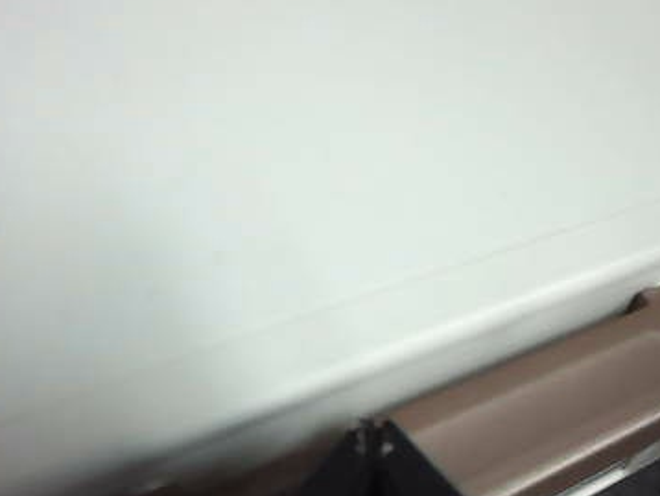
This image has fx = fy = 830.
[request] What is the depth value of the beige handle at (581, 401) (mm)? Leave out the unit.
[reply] 152
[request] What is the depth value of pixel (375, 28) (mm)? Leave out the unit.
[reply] 217
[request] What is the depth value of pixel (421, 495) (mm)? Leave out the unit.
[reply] 102
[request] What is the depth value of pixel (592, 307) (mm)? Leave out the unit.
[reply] 172
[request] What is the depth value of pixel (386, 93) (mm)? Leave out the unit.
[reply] 198
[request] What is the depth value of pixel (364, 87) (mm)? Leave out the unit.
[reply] 198
